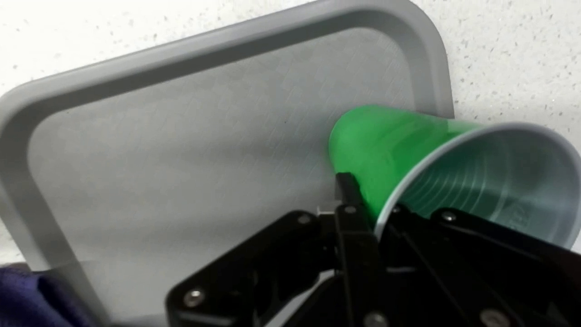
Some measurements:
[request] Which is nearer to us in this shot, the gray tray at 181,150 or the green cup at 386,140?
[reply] the green cup
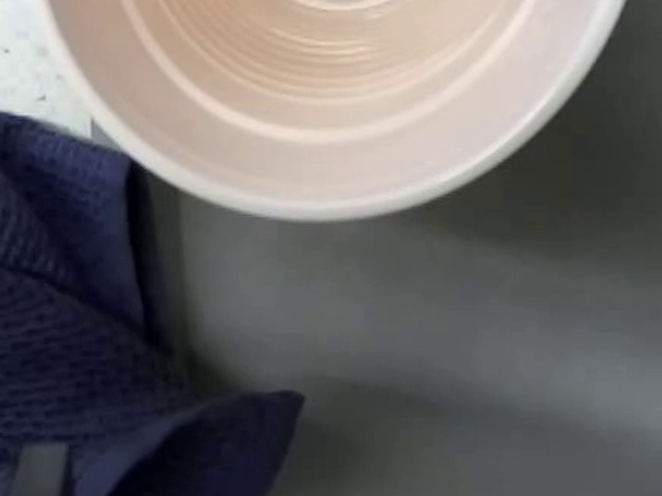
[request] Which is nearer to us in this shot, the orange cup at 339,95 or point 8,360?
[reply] the orange cup at 339,95
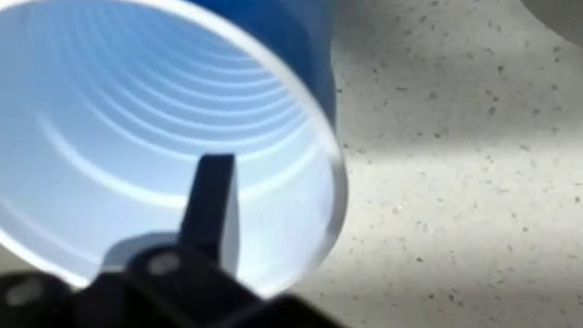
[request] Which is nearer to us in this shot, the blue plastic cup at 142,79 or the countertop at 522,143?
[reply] the blue plastic cup
